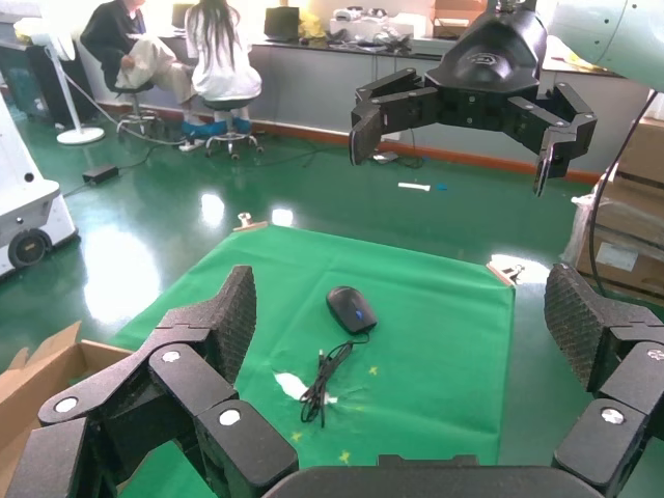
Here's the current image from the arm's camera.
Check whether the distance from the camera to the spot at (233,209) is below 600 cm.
Yes.
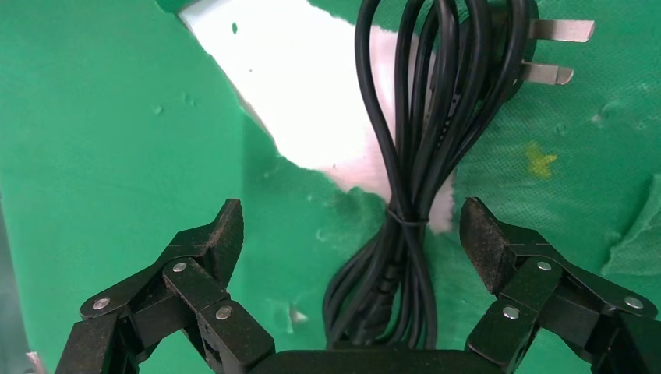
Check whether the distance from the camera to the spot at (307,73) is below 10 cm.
No.
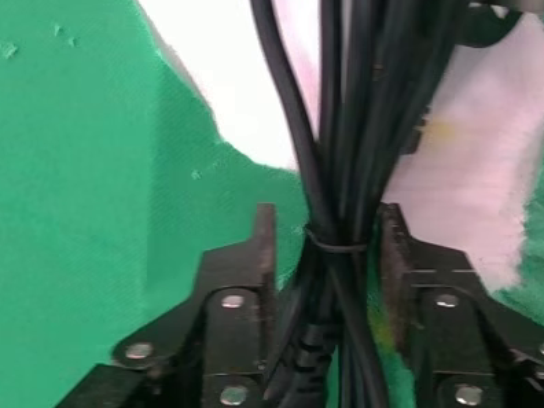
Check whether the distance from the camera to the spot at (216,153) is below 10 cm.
No.
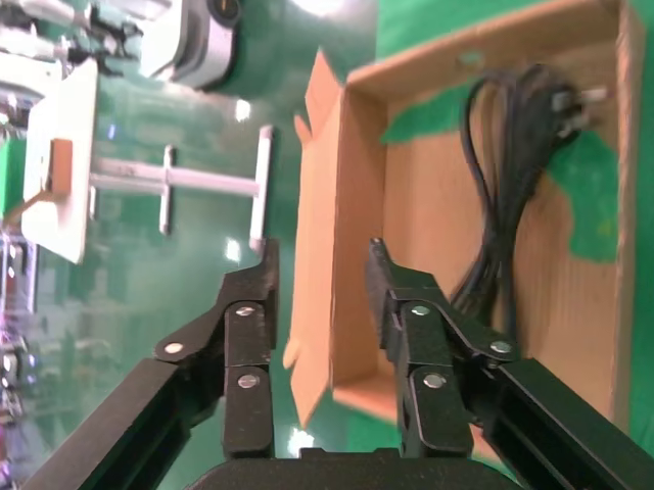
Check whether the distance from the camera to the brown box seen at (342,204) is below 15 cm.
No.
